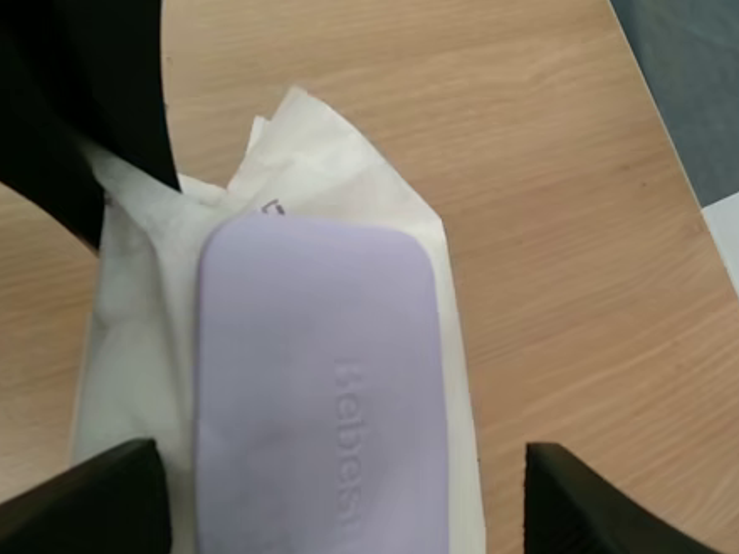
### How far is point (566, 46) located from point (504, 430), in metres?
0.228

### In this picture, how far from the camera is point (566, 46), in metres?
0.378

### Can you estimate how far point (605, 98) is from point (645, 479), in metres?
0.217

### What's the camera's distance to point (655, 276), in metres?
0.355

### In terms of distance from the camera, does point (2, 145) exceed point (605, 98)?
No

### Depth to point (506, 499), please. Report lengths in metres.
0.294

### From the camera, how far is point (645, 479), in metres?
0.319

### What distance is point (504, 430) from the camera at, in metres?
0.302

